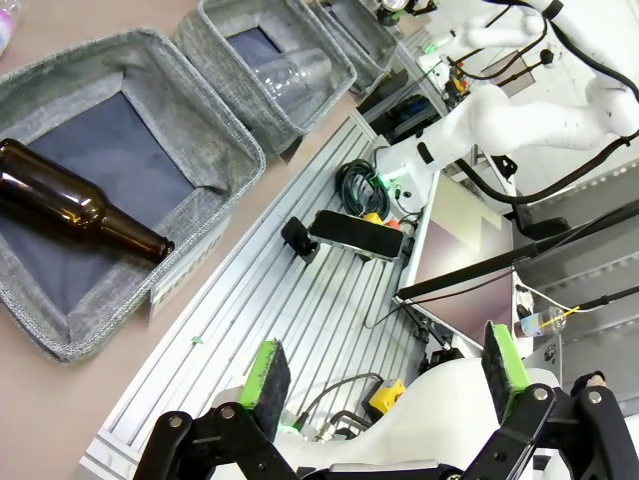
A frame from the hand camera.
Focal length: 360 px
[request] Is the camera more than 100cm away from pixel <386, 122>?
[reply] Yep.
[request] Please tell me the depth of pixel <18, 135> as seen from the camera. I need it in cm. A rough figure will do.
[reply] Estimated at 25cm.
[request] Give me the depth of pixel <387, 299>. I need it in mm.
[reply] The camera is 844mm from pixel <387, 299>.
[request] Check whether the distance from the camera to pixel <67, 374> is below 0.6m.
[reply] Yep.
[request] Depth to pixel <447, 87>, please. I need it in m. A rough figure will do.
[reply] Somewhere near 1.83m.
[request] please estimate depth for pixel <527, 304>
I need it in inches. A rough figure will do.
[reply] 47in or so.
